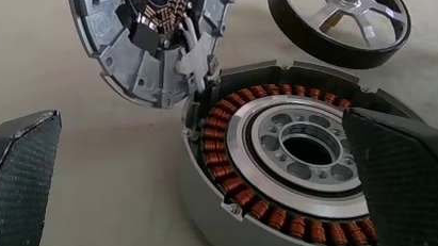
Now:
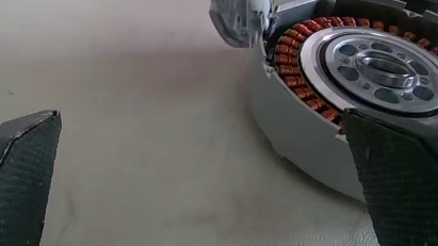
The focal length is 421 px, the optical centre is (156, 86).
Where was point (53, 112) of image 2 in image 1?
on the gripper
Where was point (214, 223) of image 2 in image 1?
out of view
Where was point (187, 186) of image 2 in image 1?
out of view
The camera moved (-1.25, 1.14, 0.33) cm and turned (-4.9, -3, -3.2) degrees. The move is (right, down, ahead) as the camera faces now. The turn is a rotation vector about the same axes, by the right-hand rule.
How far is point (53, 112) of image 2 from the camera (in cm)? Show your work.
Same point in image 1: it moves with the camera, so can't triangulate
Estimated depth ≈ 9.8 cm
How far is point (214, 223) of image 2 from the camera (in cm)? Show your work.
Same point in image 1: out of view, so can't triangulate
Estimated depth ≈ 12.8 cm
